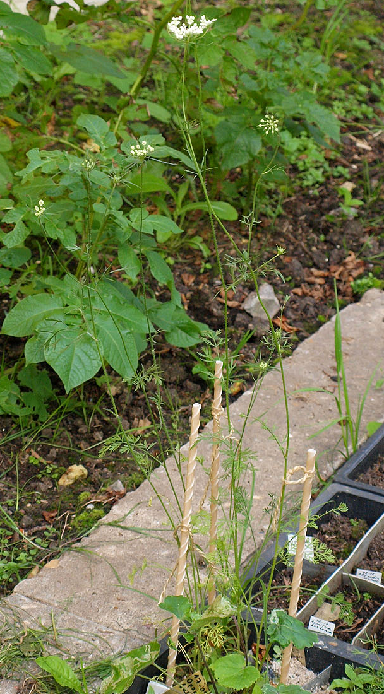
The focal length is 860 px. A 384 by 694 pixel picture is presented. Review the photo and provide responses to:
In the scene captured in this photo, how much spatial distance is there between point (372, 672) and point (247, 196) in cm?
204

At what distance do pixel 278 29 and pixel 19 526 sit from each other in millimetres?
3281

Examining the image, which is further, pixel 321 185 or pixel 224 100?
pixel 321 185

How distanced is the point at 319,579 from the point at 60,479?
2.46 ft

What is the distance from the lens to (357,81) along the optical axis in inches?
173

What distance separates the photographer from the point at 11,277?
285cm

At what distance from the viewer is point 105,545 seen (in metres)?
2.18

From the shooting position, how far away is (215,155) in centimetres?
331

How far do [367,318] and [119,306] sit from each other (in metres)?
1.23

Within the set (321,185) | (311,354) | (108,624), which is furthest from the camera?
(321,185)

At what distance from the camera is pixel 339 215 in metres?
3.66

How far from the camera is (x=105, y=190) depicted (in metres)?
2.26

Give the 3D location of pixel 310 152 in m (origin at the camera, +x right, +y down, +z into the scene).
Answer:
(0.54, -0.89, 3.90)

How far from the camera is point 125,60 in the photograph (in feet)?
12.4

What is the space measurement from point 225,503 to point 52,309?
0.70 m

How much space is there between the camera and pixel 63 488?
2.39m

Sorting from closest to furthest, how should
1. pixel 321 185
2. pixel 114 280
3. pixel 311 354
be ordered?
pixel 114 280 < pixel 311 354 < pixel 321 185

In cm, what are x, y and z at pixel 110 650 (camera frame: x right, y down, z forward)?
(-18, 66, 190)

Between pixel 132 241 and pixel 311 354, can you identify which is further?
pixel 311 354

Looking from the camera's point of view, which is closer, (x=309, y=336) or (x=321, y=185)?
(x=309, y=336)

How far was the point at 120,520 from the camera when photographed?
225 cm

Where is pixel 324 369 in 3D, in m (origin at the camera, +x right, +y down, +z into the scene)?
(0.44, 0.07, 2.86)

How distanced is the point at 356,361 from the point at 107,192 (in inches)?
44.7
